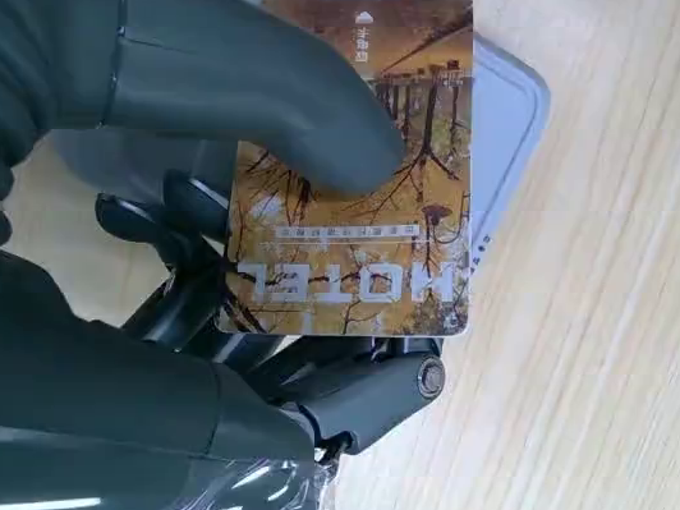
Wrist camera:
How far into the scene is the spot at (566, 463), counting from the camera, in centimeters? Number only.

23.5

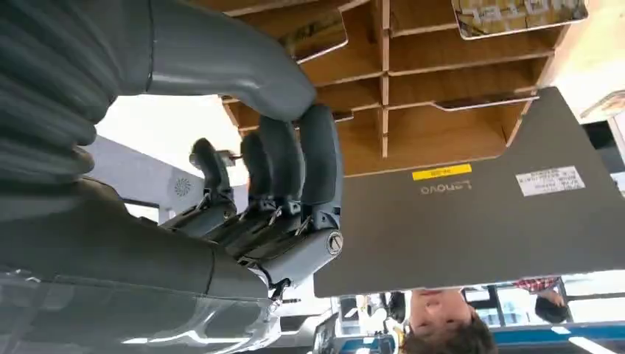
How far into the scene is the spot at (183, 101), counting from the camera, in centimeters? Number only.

38.6

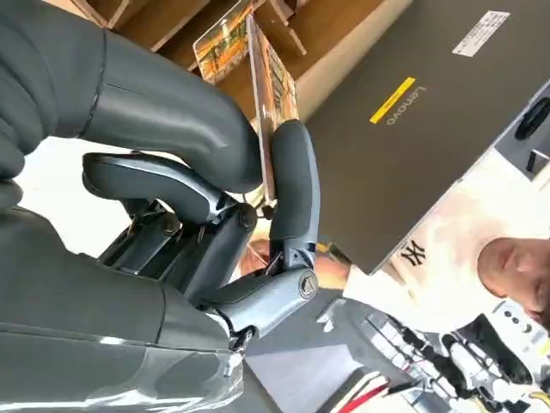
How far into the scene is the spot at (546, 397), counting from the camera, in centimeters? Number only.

173.8

